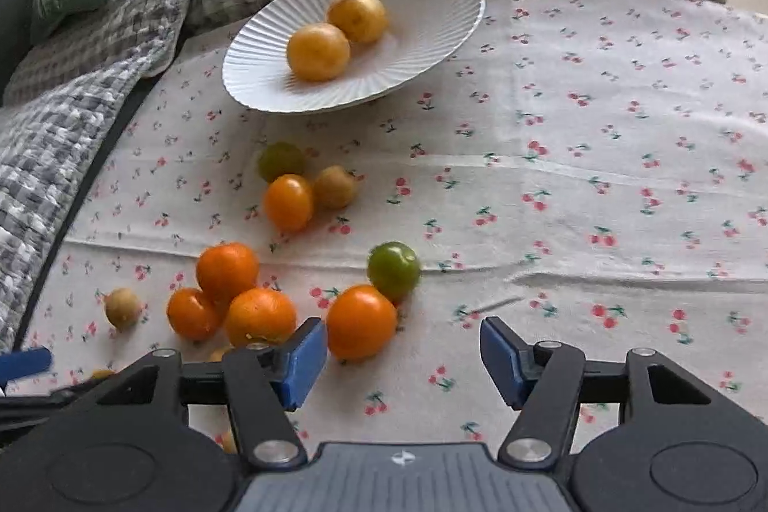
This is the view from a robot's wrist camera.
<question>Before I pick it up, is the orange tomato seen at column 362, row 320 wider than 2 cm? Write 1 for yes and 0 for no.</question>
<answer>1</answer>
<question>Can you tell me which is farther away, the plate seen at column 435, row 6 or the orange tomato seen at column 362, row 320?</question>
<answer>plate</answer>
<question>Estimate the real-world distance between the orange tomato seen at column 362, row 320 and the cloth seen at column 623, row 169. Use cm. Round it.</question>
<answer>18</answer>
